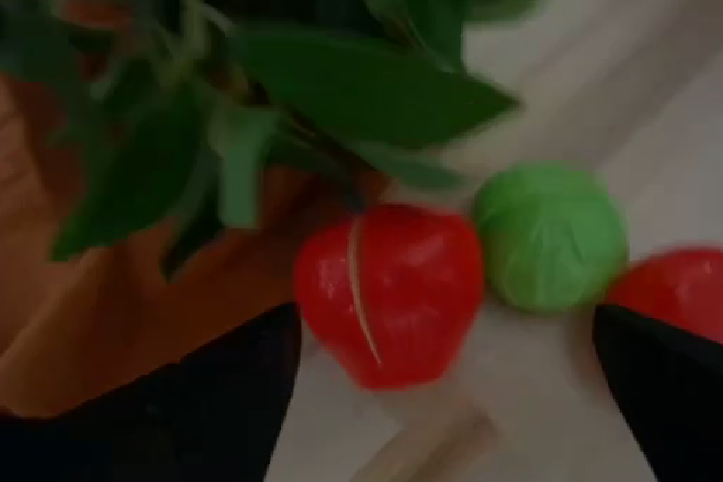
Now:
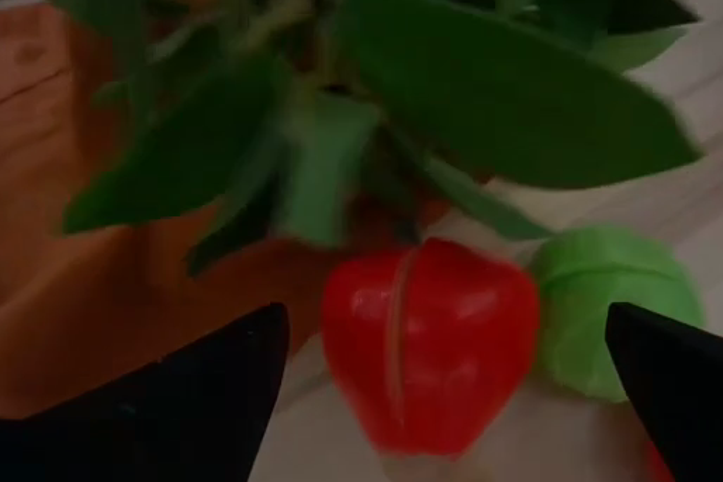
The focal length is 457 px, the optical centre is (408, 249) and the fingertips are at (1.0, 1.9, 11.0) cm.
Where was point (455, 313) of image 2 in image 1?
[408, 264]
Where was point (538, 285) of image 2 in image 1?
[476, 227]
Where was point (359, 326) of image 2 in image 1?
[328, 291]
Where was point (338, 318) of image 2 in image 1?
[309, 287]
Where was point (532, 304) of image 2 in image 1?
[473, 244]
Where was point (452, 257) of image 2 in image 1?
[393, 217]
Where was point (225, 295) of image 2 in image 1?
[210, 289]
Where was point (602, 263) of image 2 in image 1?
[527, 198]
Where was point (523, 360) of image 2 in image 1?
[475, 292]
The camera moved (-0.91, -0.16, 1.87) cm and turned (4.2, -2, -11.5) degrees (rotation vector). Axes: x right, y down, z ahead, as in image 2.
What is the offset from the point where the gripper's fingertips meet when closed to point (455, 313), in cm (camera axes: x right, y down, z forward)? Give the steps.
In image 1: (408, 264)
Lens distortion: small
Without the rotation = (408, 264) rotated by (-4.2, 2, 11.5) degrees = (418, 299)
Shift in x = 418 - 455 = -37 px
Pixels from centre = 418 - 408 = 10 px
Depth = (focal length * move right - pixels from centre * move ahead) / shift = (457 * (-0.91) - 10 * 1.87) / (-37) = (-415.87 - 18.7) / (-37) = -434.57 / (-37) = 11.7 cm
Right of the camera = (x - centre x) * depth / focal length = (455 - 408) * 11.7 / 457 = 1.2 cm
Down from the camera = (y - centre y) * depth / focal length = (313 - 249) * 11.7 / 457 = 1.6 cm
From the fingertips = (right, down, depth) - fingertips = (1.2, 1.6, 11.7) - (1.0, 1.9, 11.0) = (0.2, -0.3, 0.7) cm
Between the fingers? maybe
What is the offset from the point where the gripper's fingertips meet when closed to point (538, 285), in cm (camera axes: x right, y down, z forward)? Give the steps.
In image 1: (476, 227)
Lens distortion: small
Without the rotation = (476, 227) rotated by (-4.2, 2, 11.5) degrees = (492, 276)
Shift in x = 492 - 538 = -46 px
Pixels from centre = 492 - 408 = 84 px
Depth = (focal length * move right - pixels from centre * move ahead) / shift = (457 * (-0.91) - 84 * 1.87) / (-46) = (-415.87 - 157.08) / (-46) = -572.95 / (-46) = 12.5 cm
Right of the camera = (x - centre x) * depth / focal length = (538 - 408) * 12.5 / 457 = 3.6 cm
Down from the camera = (y - centre y) * depth / focal length = (285 - 249) * 12.5 / 457 = 1.0 cm
From the fingertips = (right, down, depth) - fingertips = (3.6, 1.0, 12.5) - (1.0, 1.9, 11.0) = (2.6, -0.9, 1.5) cm
Between the fingers? no
